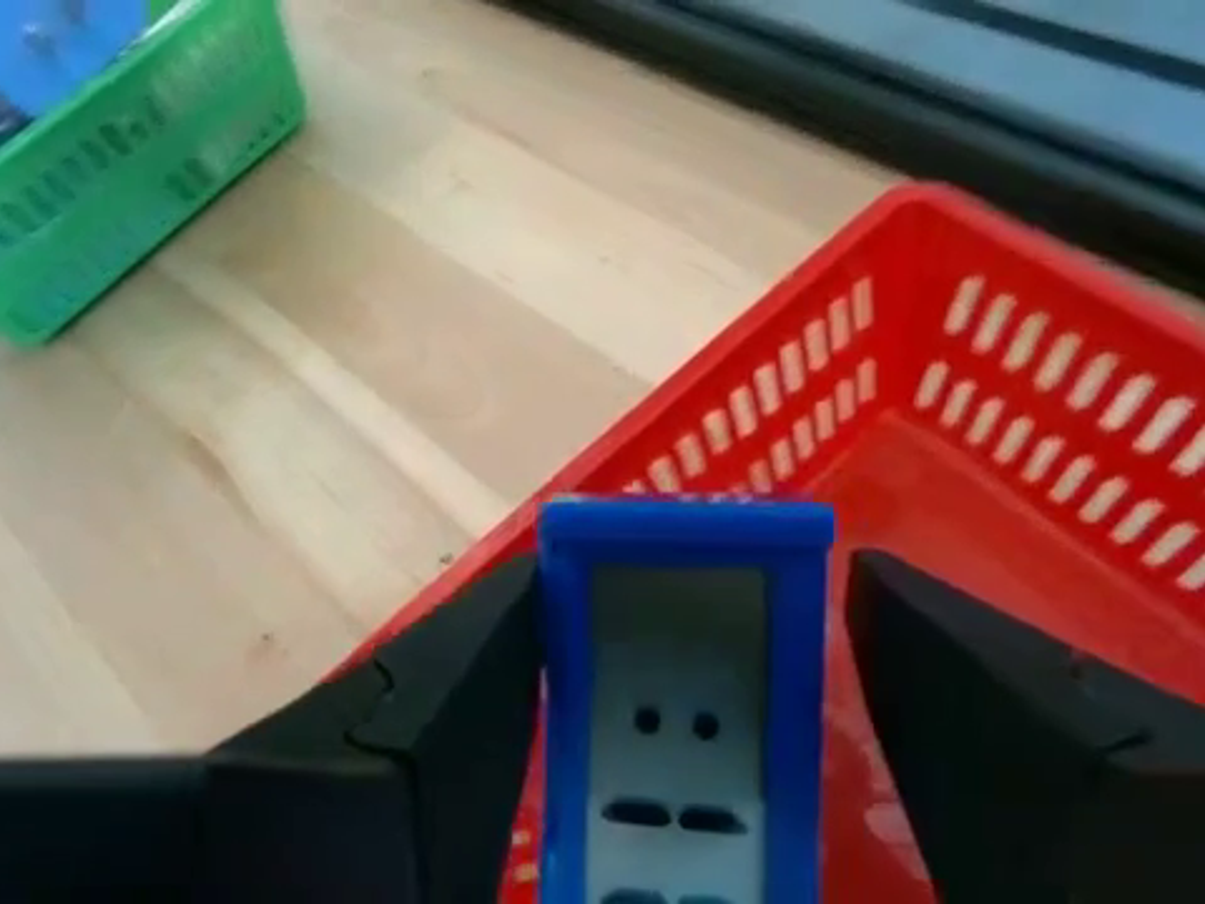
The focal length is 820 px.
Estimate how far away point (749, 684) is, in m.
0.094
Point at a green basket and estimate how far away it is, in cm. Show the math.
Location: (11, 252)
Edges: (40, 118), (139, 260)
Apparent size = sqrt((139 - 40)^2 + (260 - 118)^2) = 173 px
Physical size ≈ 5.2 cm
Depth = focal length * physical size / apparent size = 820 * 5.2 / 173 = 24.6 cm
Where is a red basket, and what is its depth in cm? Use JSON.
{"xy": [1038, 438], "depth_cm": 16.2}
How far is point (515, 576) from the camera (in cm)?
9.5
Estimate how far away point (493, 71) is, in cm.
29.3
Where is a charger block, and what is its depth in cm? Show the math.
Location: (686, 581)
Edges: (548, 700), (819, 700)
Apparent size = 819 - 548 = 271 px
Physical size ≈ 3.1 cm
Depth = focal length * physical size / apparent size = 820 * 3.1 / 271 = 9.4 cm
